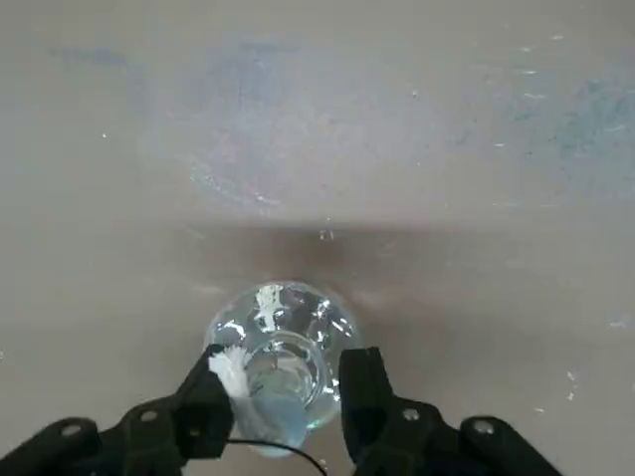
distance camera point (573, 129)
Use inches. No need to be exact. About 8 in.
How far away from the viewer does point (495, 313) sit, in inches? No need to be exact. Close to 9 in.
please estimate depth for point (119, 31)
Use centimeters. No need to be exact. Roughly 21 cm from the viewpoint.
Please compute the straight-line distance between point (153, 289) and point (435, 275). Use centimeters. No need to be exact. Close to 17 cm.
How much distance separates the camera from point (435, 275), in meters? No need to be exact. Depth: 0.22 m.
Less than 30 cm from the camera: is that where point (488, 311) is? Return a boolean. true
